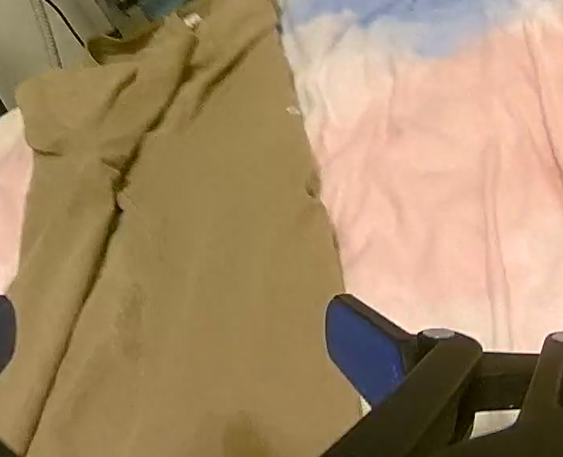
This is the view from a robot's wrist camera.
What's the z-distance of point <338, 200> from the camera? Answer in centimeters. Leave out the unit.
36.0
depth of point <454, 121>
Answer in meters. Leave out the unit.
0.362
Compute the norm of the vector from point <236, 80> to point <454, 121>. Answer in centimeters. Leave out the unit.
19.5
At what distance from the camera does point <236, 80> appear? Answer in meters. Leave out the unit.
0.477
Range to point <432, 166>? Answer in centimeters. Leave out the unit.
34.5
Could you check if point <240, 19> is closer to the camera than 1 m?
Yes.
